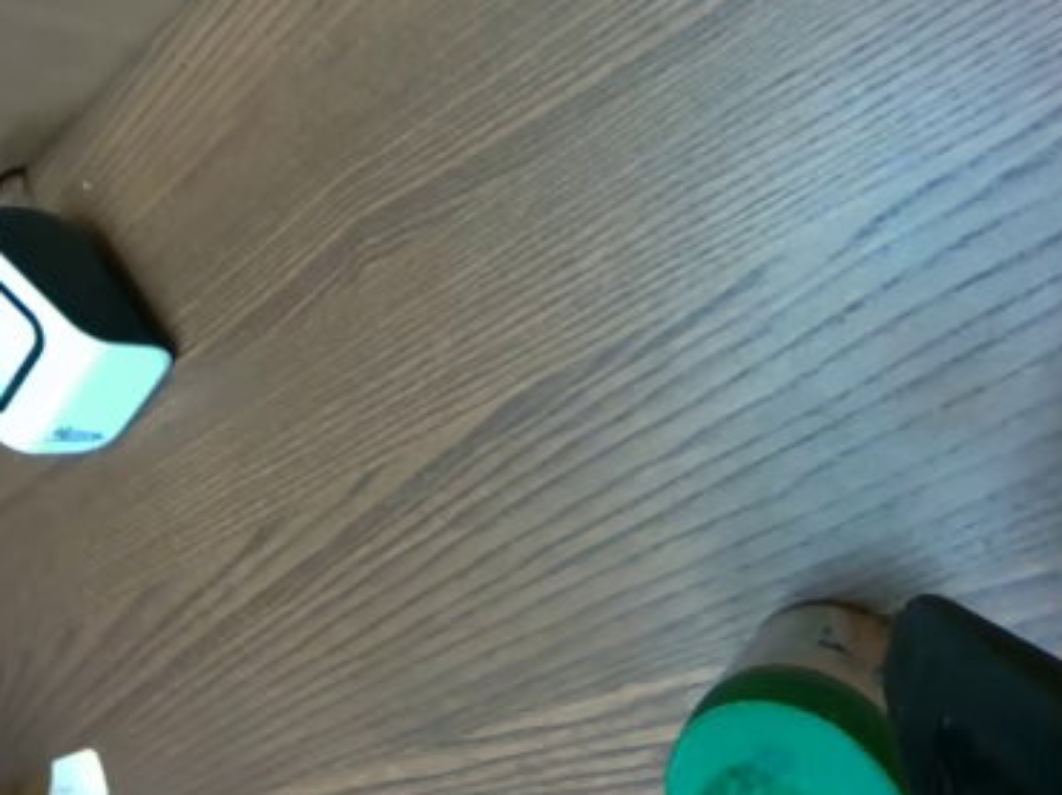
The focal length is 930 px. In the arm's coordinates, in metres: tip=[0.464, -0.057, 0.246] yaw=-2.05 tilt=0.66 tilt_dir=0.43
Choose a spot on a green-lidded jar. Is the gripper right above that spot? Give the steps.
Green-lidded jar: pixel (785, 753)
Going straight down, the gripper lands at: (844, 382)
Gap right in the image ≈ 0.000 m
Gap up in the image ≈ -0.090 m
Image right, in the arm's axes = (cos(yaw), sin(yaw)) = (cos(-2.05), sin(-2.05)) = (-0.461, -0.887)
Image up, in the arm's axes = (-sin(yaw), cos(yaw)) = (0.887, -0.461)
Move = gap right × image right + gap up × image up = 0.000 × (-0.461, -0.887) + (-0.090) × (0.887, -0.461) = (-0.080, 0.041) m
Target = tip + move = (0.464, -0.057) + (-0.080, 0.041) = (0.384, -0.016) m
Length of the move = √((-0.080)² + 0.041²) = 0.090 m
Lined up (within 0.02 m)? 0.090 ≥ 0.02, so no
